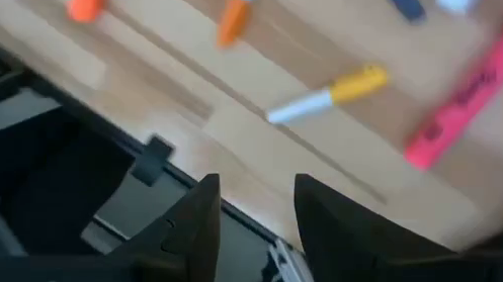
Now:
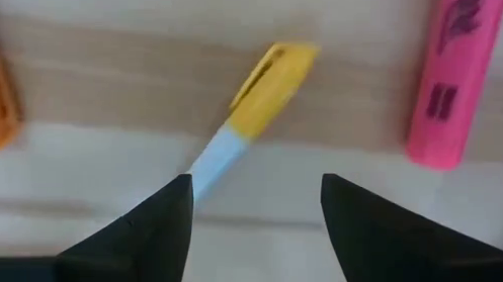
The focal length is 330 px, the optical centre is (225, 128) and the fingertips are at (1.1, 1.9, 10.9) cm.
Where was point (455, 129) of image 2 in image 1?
[432, 149]
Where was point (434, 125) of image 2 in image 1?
[423, 142]
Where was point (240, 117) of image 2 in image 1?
[335, 89]
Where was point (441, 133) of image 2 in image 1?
[424, 148]
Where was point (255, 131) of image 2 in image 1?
[338, 100]
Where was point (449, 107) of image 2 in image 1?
[435, 137]
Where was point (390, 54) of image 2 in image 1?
[424, 97]
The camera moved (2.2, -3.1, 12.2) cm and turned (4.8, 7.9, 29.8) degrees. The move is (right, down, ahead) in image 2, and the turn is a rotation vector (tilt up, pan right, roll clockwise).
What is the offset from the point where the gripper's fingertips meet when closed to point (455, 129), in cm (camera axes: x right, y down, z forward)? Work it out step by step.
Match in image 1: (432, 149)
Lens distortion: small
With the camera's turn undone = (432, 149) rotated by (-4.8, -7.9, -29.8) degrees = (366, 86)
Disparity in x = 366 − 455 = -89 px
Pixels from centre = 366 − 225 = 141 px
Depth = (focal length × move right − pixels from centre × move ahead) ÷ disparity = (330 × 2.2 − 141 × 12.2) ÷ (-89) = (726 − 1720.2) ÷ (-89) = -994.2 ÷ (-89) = 11.2 cm
Right of the camera = (x − centre x) × depth ÷ focal length = (455 − 225) × 11.2 ÷ 330 = 7.8 cm
Down from the camera = (y − centre y) × depth ÷ focal length = (129 − 128) × 11.2 ÷ 330 = 0.0 cm
Offset = (right, down, depth) − fingertips = (7.8, 0.0, 11.2) − (1.1, 1.9, 10.9) = (6.7, -1.9, 0.3) cm
If I closed now, would that point be between the fingertips? no
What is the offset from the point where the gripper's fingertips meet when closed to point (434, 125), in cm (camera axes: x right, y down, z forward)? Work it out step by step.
Match in image 1: (423, 142)
Lens distortion: small
With the camera's turn undone = (423, 142) rotated by (-4.8, -7.9, -29.8) degrees = (356, 84)
Disparity in x = 356 − 434 = -78 px
Pixels from centre = 356 − 225 = 131 px
Depth = (focal length × move right − pixels from centre × move ahead) ÷ disparity = (330 × 2.2 − 131 × 12.2) ÷ (-78) = (726 − 1598.2) ÷ (-78) = -872.2 ÷ (-78) = 11.2 cm
Right of the camera = (x − centre x) × depth ÷ focal length = (434 − 225) × 11.2 ÷ 330 = 7.1 cm
Down from the camera = (y − centre y) × depth ÷ focal length = (125 − 128) × 11.2 ÷ 330 = -0.1 cm
Offset = (right, down, depth) − fingertips = (7.1, -0.1, 11.2) − (1.1, 1.9, 10.9) = (6.0, -2.0, 0.3) cm
If I closed now, would that point be between the fingertips? no
